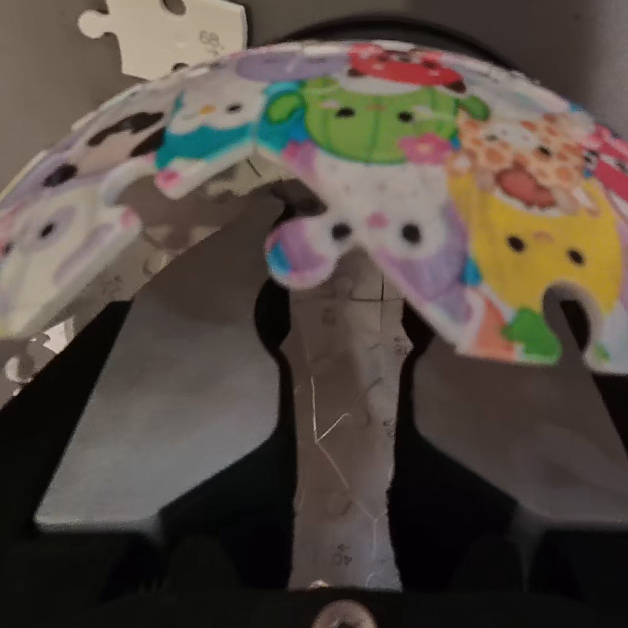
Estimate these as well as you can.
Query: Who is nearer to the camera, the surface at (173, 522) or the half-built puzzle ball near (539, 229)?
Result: The half-built puzzle ball near (539, 229)
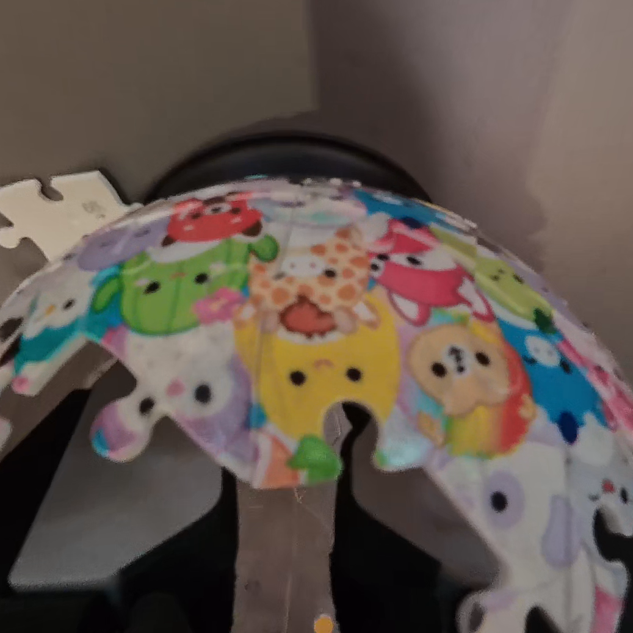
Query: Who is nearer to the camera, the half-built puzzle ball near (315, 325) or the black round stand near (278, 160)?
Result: The half-built puzzle ball
